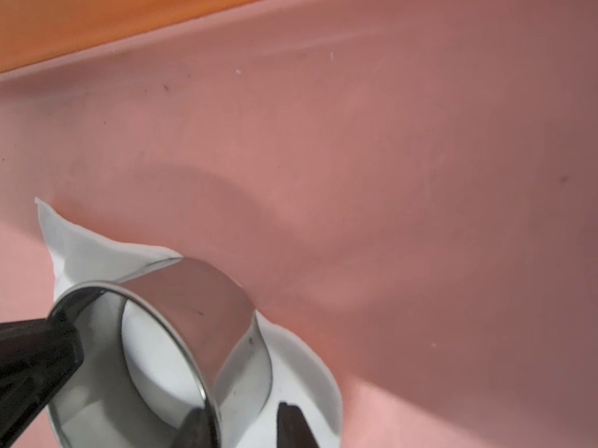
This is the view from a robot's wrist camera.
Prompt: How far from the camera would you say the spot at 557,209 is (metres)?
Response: approximately 0.090 meters

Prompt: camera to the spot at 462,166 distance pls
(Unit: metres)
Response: approximately 0.094 meters

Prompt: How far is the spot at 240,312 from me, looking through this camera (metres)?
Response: approximately 0.111 meters

